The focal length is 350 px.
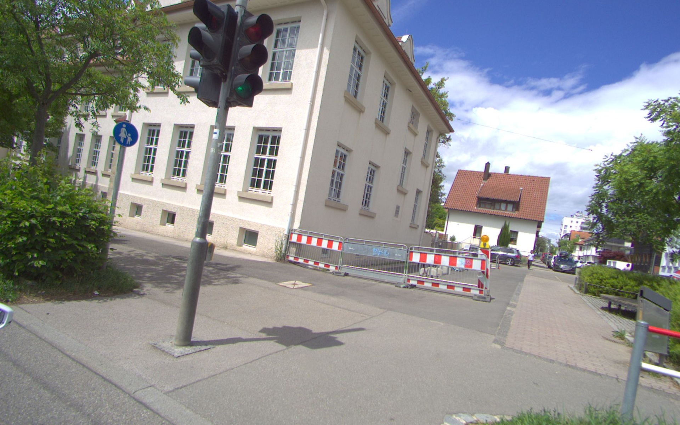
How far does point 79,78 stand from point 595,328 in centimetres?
1160

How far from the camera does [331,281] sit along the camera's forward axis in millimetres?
9138

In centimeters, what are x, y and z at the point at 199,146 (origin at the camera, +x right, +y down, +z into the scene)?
(-595, -303, 1464)

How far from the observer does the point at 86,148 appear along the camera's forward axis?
1017 inches

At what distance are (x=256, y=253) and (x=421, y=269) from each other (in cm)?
781

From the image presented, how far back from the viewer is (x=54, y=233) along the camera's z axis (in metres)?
4.65

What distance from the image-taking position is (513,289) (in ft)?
40.5

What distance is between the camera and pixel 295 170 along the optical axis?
12.2 meters

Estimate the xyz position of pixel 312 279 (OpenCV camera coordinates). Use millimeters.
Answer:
(-756, 1433, 9058)

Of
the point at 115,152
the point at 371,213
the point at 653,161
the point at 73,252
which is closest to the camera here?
the point at 73,252

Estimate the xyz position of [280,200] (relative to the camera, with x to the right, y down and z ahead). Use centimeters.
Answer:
(-215, -73, 1236)

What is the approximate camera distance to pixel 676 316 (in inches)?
230

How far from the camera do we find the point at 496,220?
37746 mm

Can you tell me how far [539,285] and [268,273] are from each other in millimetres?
12859

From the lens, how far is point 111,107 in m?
8.29

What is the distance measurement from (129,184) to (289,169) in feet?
31.6

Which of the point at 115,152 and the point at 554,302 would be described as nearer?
the point at 554,302

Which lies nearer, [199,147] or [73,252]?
[73,252]

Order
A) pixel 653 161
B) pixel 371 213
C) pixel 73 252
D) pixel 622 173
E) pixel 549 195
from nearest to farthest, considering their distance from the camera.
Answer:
pixel 73 252
pixel 653 161
pixel 622 173
pixel 371 213
pixel 549 195

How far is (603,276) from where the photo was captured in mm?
14586

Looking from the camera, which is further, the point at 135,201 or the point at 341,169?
the point at 135,201

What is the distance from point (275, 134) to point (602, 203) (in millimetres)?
14458

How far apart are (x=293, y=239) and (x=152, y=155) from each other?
944 centimetres
